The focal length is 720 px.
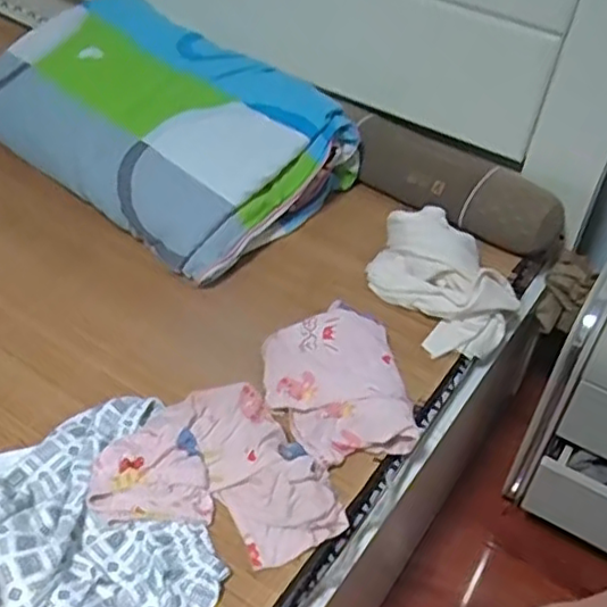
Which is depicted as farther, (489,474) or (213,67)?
(489,474)

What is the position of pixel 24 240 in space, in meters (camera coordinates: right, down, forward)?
(-0.392, -0.088, 1.032)

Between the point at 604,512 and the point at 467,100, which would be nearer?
the point at 604,512

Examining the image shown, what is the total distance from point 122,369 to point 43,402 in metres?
0.099

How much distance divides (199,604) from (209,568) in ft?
0.112

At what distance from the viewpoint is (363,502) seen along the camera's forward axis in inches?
32.03

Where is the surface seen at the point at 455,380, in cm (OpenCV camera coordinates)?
(20.1, 10.2, 95.0)

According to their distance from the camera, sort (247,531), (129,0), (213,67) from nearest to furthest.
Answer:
(247,531) → (213,67) → (129,0)

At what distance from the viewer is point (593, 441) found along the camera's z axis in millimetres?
1048

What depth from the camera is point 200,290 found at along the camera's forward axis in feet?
3.256

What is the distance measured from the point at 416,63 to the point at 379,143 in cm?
19.7

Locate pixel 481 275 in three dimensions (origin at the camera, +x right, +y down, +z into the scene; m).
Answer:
(0.246, -0.038, 0.994)

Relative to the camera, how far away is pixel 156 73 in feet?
3.746

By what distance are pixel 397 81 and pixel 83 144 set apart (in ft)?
1.848

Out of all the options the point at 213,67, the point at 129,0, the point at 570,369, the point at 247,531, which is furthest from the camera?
the point at 129,0

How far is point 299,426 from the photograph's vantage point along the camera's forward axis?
2.779 ft

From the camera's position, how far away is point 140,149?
104.5 centimetres

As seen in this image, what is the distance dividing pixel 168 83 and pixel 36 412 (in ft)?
1.788

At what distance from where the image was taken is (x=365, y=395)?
854mm

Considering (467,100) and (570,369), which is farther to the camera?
(467,100)

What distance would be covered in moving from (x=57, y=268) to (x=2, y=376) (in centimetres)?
17.1

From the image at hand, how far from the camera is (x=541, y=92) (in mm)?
1099

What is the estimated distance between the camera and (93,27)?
1.195 m
